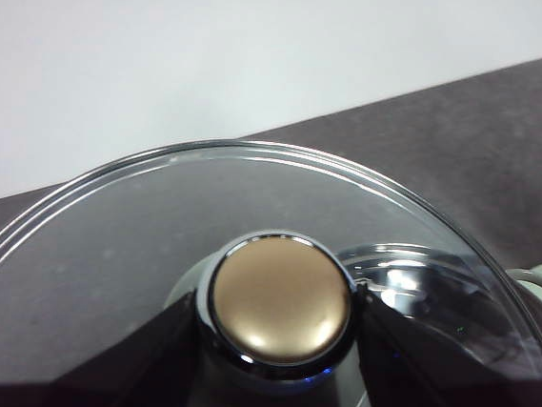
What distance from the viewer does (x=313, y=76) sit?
76.4 centimetres

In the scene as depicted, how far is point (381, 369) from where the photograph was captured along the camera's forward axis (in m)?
0.10

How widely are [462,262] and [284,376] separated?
10.9 cm

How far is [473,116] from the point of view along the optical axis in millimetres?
755

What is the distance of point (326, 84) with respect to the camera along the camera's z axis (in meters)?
0.78

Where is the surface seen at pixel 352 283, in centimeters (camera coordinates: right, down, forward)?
(2.3, 2.2, 11.9)

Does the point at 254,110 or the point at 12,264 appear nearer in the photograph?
the point at 12,264

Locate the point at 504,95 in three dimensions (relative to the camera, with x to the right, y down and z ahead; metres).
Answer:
(0.427, -0.197, 0.794)

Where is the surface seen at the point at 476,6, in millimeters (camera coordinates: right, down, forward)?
(362, -348, 768)

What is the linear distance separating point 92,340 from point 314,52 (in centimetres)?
66.7

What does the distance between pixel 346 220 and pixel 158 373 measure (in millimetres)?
118

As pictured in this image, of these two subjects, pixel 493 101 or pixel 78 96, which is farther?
pixel 493 101

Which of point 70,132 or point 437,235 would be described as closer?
point 437,235

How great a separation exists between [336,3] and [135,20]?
31.0 centimetres

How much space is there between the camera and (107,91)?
2.205 feet

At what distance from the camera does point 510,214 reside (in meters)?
0.58

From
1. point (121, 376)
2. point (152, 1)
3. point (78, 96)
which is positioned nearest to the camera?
point (121, 376)

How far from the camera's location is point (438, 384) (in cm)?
7.6

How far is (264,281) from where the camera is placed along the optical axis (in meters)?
0.11

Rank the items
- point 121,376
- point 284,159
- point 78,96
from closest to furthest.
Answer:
point 121,376, point 284,159, point 78,96

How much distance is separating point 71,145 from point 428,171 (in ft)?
1.86

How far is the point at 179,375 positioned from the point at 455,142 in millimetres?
701

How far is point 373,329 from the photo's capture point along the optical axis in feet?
0.34
